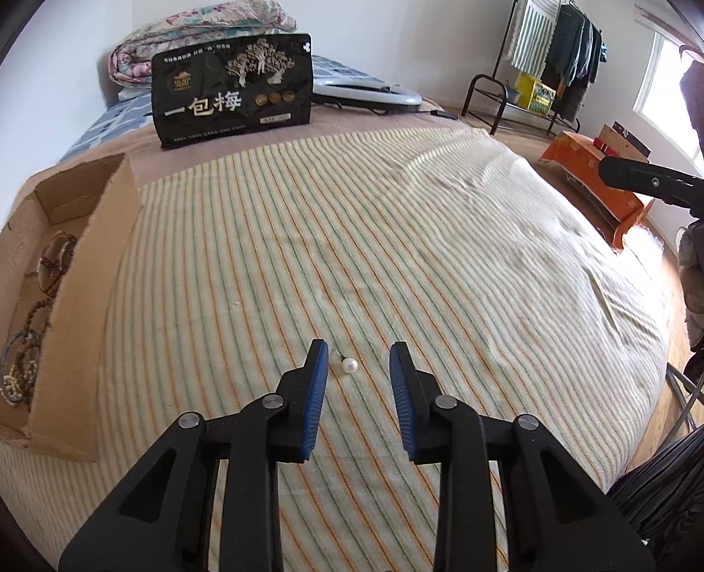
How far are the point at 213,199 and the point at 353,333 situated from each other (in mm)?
183

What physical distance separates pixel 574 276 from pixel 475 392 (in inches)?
7.78

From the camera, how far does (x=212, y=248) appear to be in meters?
0.195

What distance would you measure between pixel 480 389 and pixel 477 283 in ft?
0.289

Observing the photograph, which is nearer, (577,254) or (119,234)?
(119,234)

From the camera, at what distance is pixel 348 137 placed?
335 millimetres

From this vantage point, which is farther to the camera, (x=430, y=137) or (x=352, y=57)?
(x=352, y=57)

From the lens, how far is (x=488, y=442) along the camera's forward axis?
64mm

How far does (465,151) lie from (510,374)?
13.61 inches

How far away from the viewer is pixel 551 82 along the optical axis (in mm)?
1427

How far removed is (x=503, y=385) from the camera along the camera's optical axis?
15.7cm

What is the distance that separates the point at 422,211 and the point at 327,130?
21.6cm

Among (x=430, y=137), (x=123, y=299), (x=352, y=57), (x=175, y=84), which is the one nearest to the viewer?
(x=123, y=299)

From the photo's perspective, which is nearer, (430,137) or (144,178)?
(144,178)

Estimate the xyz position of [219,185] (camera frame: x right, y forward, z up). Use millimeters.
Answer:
(-136, 247, 102)

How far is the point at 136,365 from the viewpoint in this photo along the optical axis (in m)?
0.132

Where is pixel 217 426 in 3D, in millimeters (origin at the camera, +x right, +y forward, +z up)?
(-42, 71, -43)

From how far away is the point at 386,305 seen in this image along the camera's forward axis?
185 mm

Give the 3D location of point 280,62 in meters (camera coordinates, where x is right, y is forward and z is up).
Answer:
(-0.103, 0.292, 0.317)

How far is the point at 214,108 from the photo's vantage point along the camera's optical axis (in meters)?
0.290

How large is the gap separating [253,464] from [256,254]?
0.165m

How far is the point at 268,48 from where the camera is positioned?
0.268 meters

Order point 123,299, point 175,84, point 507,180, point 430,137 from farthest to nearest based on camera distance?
point 430,137
point 507,180
point 175,84
point 123,299
